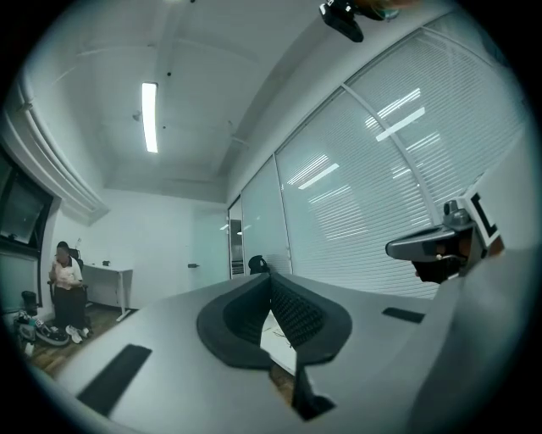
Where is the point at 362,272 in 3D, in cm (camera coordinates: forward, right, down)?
(66.8, 58.6, 37.0)

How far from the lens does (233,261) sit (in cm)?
287.9

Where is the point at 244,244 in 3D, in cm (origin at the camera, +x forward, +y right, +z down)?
(214.5, -45.6, 52.0)

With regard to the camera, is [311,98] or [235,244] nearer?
[311,98]

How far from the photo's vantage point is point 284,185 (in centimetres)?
142.7

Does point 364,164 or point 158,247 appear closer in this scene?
point 364,164

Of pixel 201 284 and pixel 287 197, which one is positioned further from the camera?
pixel 201 284

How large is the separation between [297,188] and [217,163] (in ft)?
8.560

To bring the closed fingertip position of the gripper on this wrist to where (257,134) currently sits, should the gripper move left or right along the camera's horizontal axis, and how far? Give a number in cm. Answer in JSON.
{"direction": "left", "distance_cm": 25.3}

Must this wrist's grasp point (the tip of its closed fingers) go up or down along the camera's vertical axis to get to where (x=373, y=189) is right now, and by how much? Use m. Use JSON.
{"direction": "up", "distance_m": 0.212}

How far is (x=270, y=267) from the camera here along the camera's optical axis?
4.826 feet

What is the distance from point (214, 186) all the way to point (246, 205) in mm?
1668

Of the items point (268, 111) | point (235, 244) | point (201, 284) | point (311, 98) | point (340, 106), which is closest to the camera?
point (340, 106)

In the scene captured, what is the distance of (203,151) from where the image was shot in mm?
2664

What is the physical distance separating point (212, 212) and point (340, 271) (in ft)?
9.920

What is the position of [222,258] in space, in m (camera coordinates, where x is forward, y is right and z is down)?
(2.773, -1.125, 1.036)

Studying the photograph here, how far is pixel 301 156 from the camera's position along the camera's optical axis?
1.243 meters

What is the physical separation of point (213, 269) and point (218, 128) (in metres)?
2.992

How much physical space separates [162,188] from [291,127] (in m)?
3.090

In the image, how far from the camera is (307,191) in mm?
1137

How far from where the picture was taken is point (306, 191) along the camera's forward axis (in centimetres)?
115.2

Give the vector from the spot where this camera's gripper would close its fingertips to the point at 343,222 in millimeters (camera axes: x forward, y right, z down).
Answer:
(723, 507, 4)

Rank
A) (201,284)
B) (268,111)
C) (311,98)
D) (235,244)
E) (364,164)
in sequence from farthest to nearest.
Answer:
(235,244) > (201,284) > (268,111) > (311,98) > (364,164)

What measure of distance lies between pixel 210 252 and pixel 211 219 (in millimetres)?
801

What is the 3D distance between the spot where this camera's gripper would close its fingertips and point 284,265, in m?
1.258

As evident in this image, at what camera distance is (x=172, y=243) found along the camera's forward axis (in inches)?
89.49

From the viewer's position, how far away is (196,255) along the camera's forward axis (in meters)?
2.479
